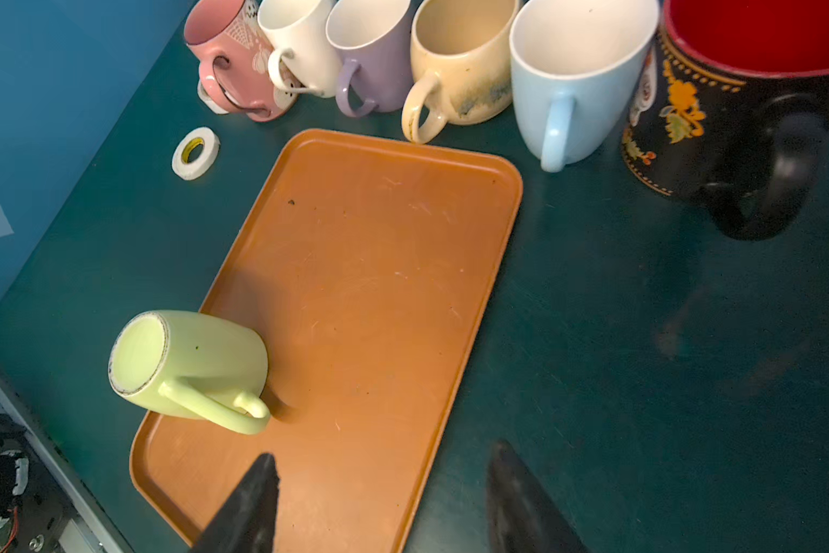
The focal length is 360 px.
<question>Which of the black mug at (733, 82) or the pale yellow mug at (466, 14) would come nearer the other if slid rightward in the camera's view?</question>
<answer>The pale yellow mug.</answer>
<question>If the camera were centred on the pale yellow mug at (466, 14) and should pan to centre the black mug at (733, 82), which pan direction would be an error, left or right?</question>
<answer>Left.</answer>
<question>If both were identical tools, which would look smaller to this wrist camera, the black mug at (733, 82) or the pale yellow mug at (466, 14)?</question>
<answer>The pale yellow mug.</answer>
